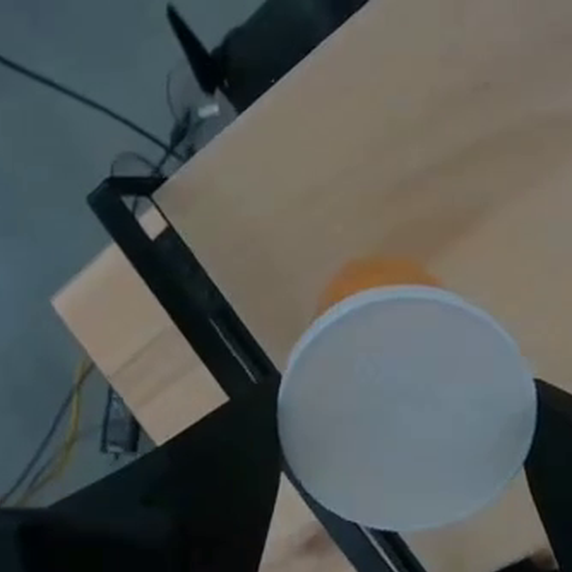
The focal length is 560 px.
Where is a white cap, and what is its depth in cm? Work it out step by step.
Position in the image: (408, 386)
Edge pixels: (406, 286), (406, 530)
Apparent size = 530 − 286 = 244 px
Physical size ≈ 4.4 cm
Distance = focal length × physical size / apparent size = 560 × 4.4 / 244 = 10.1 cm
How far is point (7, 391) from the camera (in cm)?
154.4
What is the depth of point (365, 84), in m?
0.183
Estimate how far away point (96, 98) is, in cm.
126.7
